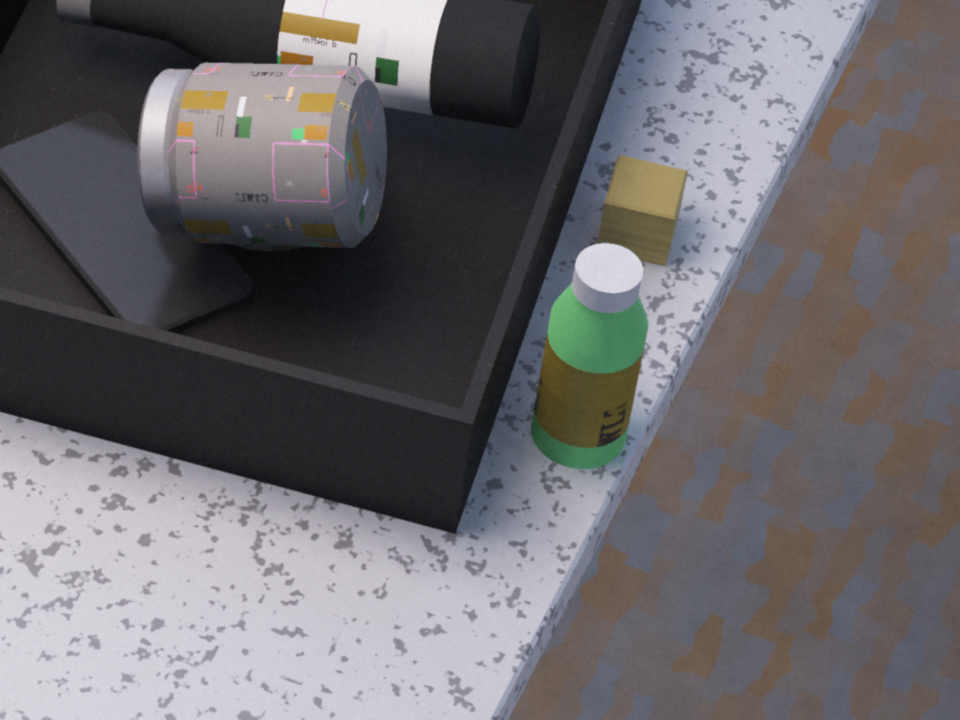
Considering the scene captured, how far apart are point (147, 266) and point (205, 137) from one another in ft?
0.332

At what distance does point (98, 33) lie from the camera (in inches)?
72.57

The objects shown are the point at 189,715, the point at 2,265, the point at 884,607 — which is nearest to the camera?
the point at 189,715

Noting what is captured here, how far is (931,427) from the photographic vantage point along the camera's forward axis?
300.3 centimetres

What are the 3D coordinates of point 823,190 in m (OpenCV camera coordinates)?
(0.297, -0.146, 3.177)

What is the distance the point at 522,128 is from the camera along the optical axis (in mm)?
1829

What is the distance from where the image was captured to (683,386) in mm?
3005

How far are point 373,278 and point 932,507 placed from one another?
1.275 meters

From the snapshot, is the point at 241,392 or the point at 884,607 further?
the point at 884,607

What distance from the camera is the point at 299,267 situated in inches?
68.86

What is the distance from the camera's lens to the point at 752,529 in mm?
2909

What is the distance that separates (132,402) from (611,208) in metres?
0.262

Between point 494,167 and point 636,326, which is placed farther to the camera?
point 494,167

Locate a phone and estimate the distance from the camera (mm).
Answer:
[115,229], 1742 mm

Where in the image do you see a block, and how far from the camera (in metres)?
[643,208], 1.755 metres

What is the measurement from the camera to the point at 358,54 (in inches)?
68.74

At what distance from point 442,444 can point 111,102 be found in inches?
12.07

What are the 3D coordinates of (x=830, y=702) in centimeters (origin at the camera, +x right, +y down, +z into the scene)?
(26.7, 26.1, 280.1)

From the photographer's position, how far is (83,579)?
5.292ft
